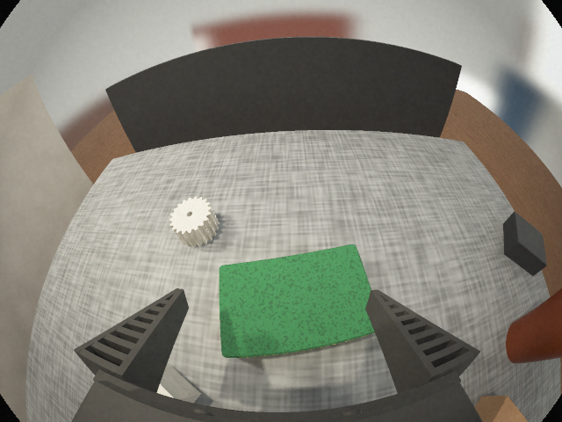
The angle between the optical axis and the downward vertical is 39 degrees.
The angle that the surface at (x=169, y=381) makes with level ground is 90 degrees.
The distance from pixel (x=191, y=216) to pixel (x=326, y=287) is 12.5 cm.
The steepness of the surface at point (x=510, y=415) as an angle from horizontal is 0 degrees.
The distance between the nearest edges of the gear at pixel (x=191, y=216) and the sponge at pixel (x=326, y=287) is 4.2 cm.
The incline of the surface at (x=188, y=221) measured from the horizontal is 0 degrees.
